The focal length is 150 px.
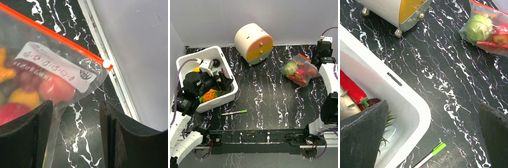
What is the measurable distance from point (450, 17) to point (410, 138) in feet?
1.757

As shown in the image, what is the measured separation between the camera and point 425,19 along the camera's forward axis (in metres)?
0.580

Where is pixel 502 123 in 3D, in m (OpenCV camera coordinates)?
(0.049, 0.024, 0.090)

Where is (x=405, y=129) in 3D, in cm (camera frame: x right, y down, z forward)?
(-4.2, 10.5, 35.0)

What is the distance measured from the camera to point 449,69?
20.26 inches

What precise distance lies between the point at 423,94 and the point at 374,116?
33.5 centimetres

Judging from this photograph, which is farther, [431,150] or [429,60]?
[429,60]

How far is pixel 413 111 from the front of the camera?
0.291 m

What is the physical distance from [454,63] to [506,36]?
0.692ft

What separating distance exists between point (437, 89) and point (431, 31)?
0.233 metres

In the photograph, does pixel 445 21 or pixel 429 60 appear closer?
pixel 429 60

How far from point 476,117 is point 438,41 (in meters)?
0.295

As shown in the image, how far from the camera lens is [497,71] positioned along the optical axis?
22.45 inches

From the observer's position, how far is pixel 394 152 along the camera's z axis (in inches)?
10.52

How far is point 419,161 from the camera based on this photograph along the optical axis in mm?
376

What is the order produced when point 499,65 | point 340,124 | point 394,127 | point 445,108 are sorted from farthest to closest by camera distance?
1. point 499,65
2. point 445,108
3. point 394,127
4. point 340,124

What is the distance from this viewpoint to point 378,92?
1.173ft

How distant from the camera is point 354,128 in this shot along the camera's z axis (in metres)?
0.092

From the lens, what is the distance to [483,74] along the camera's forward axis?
0.547 meters

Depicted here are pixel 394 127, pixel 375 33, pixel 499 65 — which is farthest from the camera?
pixel 499 65

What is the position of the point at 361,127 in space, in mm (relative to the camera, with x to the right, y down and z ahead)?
(-40, 28, 99)

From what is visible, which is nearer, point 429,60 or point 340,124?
point 340,124

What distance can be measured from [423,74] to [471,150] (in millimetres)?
265
